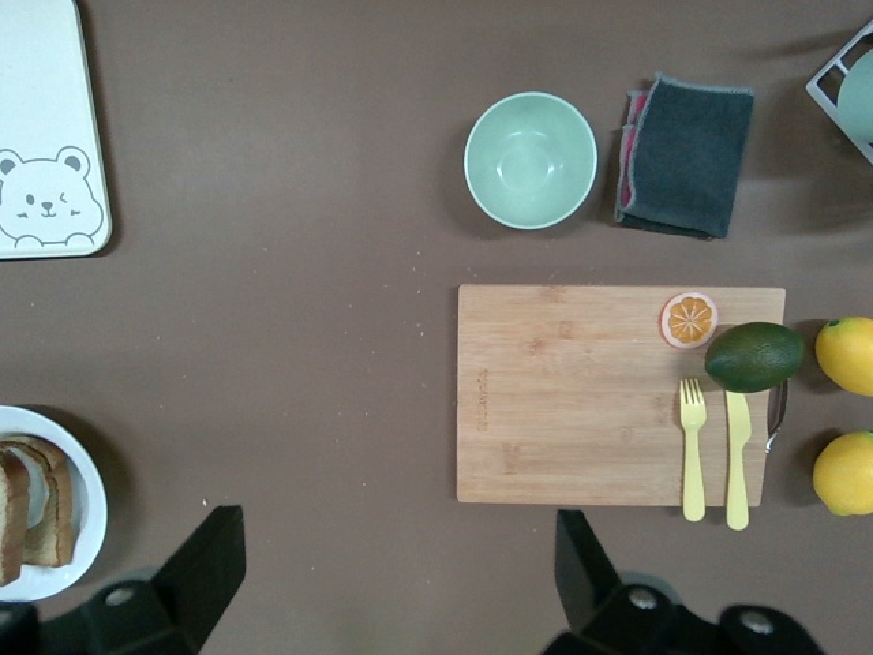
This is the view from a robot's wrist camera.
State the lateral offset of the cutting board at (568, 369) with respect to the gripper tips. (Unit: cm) 14.7 cm to the right.
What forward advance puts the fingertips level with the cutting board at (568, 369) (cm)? Around 38.1 cm.
